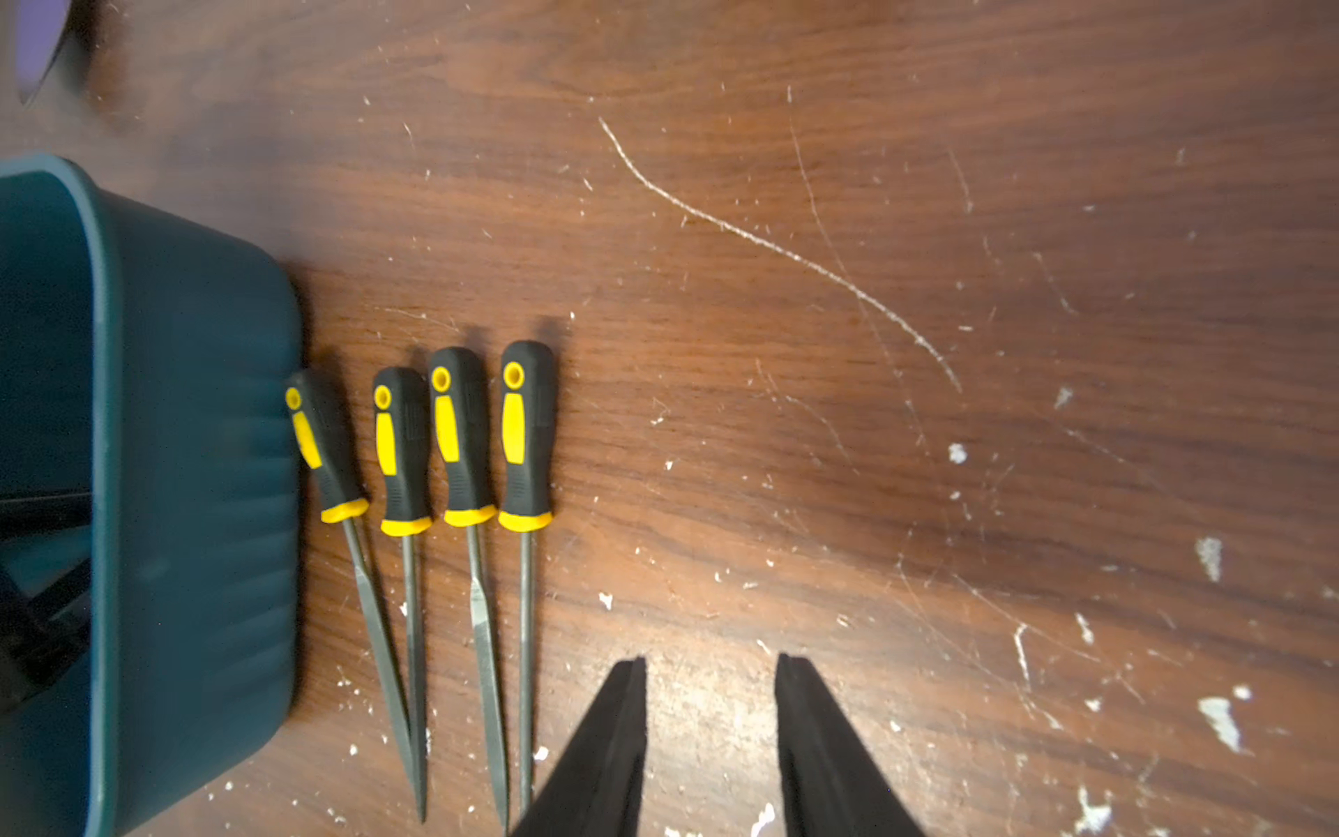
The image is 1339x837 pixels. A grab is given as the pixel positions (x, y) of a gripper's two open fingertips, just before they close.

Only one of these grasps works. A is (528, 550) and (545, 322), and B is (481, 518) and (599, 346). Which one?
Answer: A

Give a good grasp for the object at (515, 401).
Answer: [[499, 429], [574, 437]]

